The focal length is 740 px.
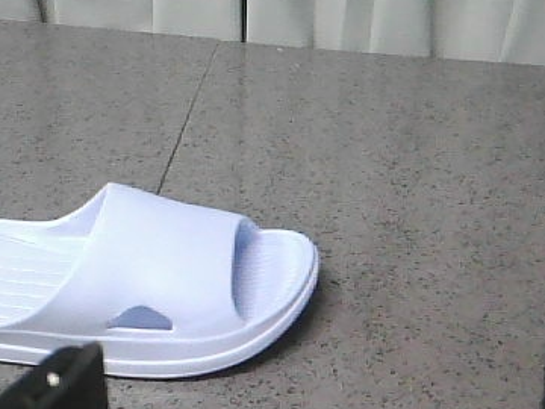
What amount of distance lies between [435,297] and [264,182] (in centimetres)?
15.8

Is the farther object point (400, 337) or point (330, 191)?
point (330, 191)

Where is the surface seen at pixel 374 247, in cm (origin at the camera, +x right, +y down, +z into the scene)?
(6.6, 2.8, 47.6)

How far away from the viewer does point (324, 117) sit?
623 millimetres

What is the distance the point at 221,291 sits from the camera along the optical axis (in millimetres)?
384

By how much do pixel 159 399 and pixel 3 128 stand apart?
303 mm

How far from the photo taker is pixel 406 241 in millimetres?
483

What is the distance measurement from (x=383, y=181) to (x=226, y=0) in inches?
11.24

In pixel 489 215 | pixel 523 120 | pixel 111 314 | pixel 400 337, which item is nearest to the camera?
pixel 111 314

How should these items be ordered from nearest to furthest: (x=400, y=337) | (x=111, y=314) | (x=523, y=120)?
1. (x=111, y=314)
2. (x=400, y=337)
3. (x=523, y=120)

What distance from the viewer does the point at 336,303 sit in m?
0.431

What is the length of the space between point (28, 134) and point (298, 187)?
8.43 inches

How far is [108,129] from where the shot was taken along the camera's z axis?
58.8 centimetres

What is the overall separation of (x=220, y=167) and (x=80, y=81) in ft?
0.605

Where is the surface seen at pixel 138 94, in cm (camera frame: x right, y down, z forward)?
(-11.4, -9.4, 64.2)

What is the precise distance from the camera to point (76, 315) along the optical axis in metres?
0.366

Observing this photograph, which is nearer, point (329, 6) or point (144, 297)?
point (144, 297)

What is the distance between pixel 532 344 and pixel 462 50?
40.4cm

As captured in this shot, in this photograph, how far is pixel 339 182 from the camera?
1.768ft

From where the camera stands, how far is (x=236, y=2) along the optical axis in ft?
2.376

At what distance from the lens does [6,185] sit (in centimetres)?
52.0

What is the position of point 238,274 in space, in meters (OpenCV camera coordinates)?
(-0.018, 0.038, 0.405)

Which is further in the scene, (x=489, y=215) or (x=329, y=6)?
(x=329, y=6)
